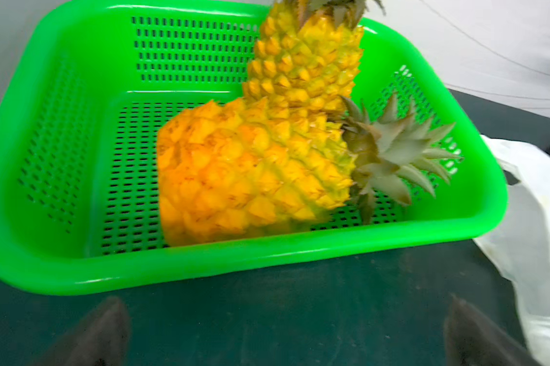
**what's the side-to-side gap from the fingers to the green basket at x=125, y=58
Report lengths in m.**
Left by 0.164 meters

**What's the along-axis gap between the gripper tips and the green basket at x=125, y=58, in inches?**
Approximately 10.9 inches

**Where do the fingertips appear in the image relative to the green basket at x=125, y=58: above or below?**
Below

